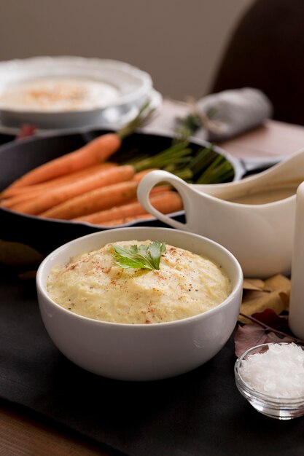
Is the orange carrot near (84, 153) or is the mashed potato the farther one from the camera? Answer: That would be the orange carrot.
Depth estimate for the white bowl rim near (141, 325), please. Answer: It's about 66.6 cm away.
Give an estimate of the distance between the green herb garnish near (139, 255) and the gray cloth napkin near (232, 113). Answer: About 55.4 cm, straight-line.
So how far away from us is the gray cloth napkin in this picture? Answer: I'd estimate 124.3 cm.
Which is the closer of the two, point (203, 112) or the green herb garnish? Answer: The green herb garnish is closest.
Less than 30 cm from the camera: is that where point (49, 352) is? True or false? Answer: False
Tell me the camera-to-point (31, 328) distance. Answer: The depth is 78.7 cm.
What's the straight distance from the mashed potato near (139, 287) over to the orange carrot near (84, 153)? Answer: That's roughly 35.2 cm.
